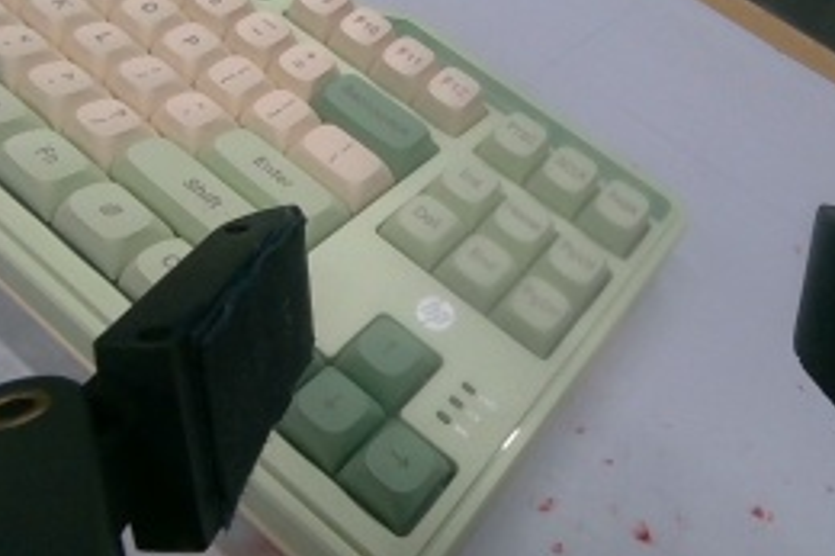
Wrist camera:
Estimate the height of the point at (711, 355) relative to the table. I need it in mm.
0
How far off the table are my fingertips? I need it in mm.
91
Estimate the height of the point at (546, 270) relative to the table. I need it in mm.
33
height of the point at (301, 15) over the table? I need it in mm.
33
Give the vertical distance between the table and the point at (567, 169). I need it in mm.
39
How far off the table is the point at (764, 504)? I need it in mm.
0
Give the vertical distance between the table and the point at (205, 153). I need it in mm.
28
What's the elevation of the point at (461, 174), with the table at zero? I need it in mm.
36
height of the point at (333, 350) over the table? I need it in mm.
24
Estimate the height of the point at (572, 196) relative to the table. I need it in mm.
36
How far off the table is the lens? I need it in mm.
171
